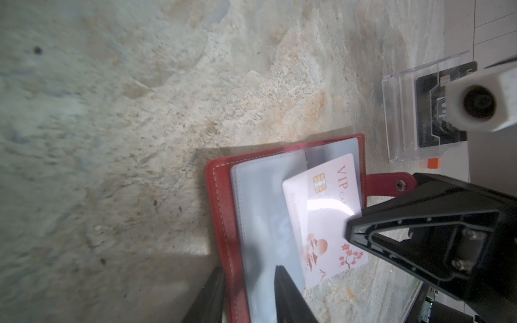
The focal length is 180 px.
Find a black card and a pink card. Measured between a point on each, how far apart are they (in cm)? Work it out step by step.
Black card: at (431, 117), depth ≈ 23.1 cm
Pink card: at (324, 223), depth ≈ 13.6 cm
Difference in the image plane ≈ 20.3 cm
Depth difference = 23.1 - 13.6 = 9.5 cm
Total distance = √(difference in the image plane² + depth difference²) = √(20.3² + 9.5²) = 22.4 cm
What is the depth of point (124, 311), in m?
0.07
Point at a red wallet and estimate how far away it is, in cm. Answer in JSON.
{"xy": [221, 223], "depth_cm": 9.3}
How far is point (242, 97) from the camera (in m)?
0.10
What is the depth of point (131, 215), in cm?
7.3
